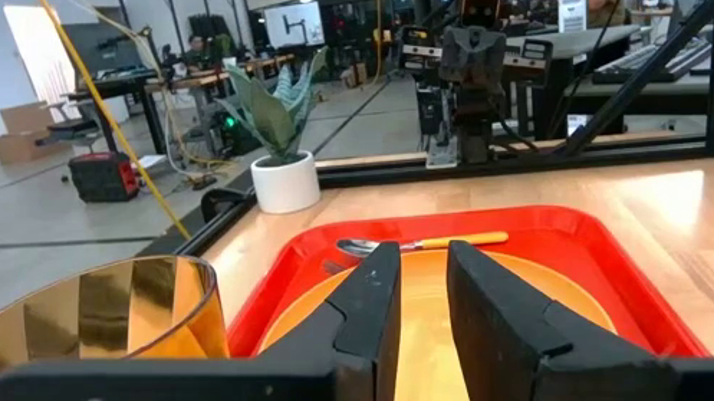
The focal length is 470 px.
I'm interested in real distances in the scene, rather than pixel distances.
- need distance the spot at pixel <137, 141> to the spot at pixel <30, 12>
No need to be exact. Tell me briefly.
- 1963 mm or so.
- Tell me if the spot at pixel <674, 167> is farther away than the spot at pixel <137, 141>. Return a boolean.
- False
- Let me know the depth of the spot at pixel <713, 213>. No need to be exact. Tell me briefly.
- About 497 mm from the camera.
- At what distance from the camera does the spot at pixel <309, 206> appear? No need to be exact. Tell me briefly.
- 727 mm, roughly.
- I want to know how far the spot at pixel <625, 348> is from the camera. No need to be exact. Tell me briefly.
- Its depth is about 59 mm.
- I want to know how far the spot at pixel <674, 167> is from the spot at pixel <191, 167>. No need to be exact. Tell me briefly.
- Straight line: 4401 mm.
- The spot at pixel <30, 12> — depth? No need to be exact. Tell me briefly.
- Roughly 5129 mm from the viewpoint.
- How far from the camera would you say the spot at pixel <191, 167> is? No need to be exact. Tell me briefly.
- It's roughly 4535 mm from the lens.
